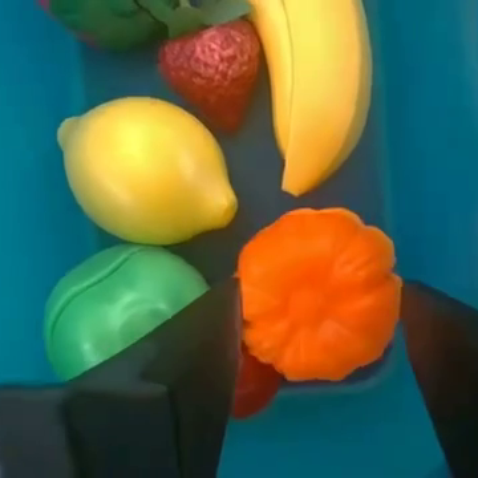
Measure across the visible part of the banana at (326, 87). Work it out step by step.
True span ≈ 3.1 cm
Endpoints: (271, 98), (373, 79)
Apparent span = √((373 - 271)² + (98 - 79)²) = 104 px
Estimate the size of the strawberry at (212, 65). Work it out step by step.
True span ≈ 3.3 cm
Endpoints: (201, 29), (234, 130)
Apparent span = √((234 - 201)² + (130 - 29)²) = 106 px
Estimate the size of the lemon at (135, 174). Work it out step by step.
True span ≈ 4.7 cm
Endpoints: (73, 193), (220, 149)
Apparent span = √((220 - 73)² + (193 - 149)²) = 153 px
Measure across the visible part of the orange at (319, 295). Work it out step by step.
True span ≈ 5.0 cm
Endpoints: (315, 209), (323, 380)
Apparent span = √((323 - 315)² + (380 - 209)²) = 171 px
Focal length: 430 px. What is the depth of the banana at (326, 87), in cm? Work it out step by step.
Depth = focal length × true span / apparent span = 430 × 3.1 / 104 = 12.8 cm
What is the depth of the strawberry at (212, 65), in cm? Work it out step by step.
Depth = focal length × true span / apparent span = 430 × 3.3 / 106 = 13.4 cm
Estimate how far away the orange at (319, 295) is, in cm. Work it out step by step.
Depth = focal length × true span / apparent span = 430 × 5.0 / 171 = 12.6 cm
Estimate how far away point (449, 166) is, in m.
0.110
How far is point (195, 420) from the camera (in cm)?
7.7
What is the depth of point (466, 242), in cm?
10.6
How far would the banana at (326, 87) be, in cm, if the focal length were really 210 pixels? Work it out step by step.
Depth = focal length × true span / apparent span = 210 × 3.1 / 104 = 6.3 cm
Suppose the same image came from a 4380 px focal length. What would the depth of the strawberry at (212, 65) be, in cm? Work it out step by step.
Depth = focal length × true span / apparent span = 4380 × 3.3 / 106 = 136.4 cm
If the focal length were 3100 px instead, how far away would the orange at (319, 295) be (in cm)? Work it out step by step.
Depth = focal length × true span / apparent span = 3100 × 5.0 / 171 = 90.6 cm
